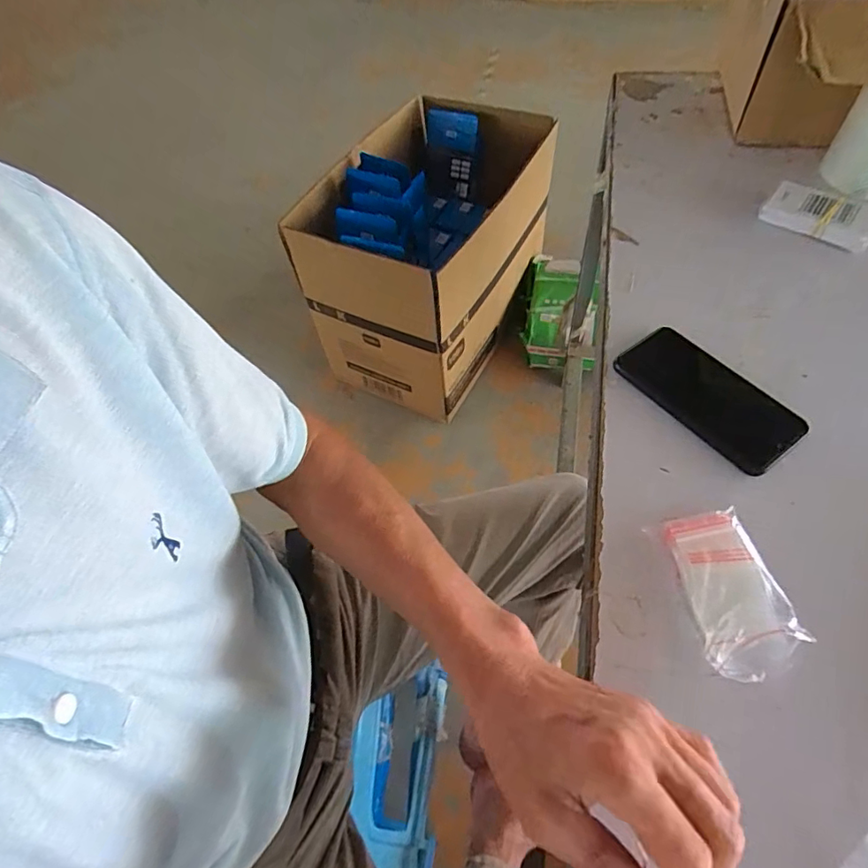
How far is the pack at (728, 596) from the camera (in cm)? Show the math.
Opposite edges: (676, 518), (775, 674)
Actual size parallel to the image plane: about 13.2 cm
Size in the image = sqrt((775 - 676)^2 + (674 - 518)^2) = 185 px
Focal length: about 520 px
Distance from the camera = focal length * actual size / size in the image = 520 * 13.2 / 185 = 37.1 cm
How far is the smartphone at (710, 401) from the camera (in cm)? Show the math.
Opposite edges: (639, 341), (784, 454)
Actual size parallel to the image plane: about 16.6 cm
Size in the image = sqrt((784 - 639)^2 + (454 - 341)^2) = 184 px
Distance from the camera = focal length * actual size / size in the image = 520 * 16.6 / 184 = 46.9 cm
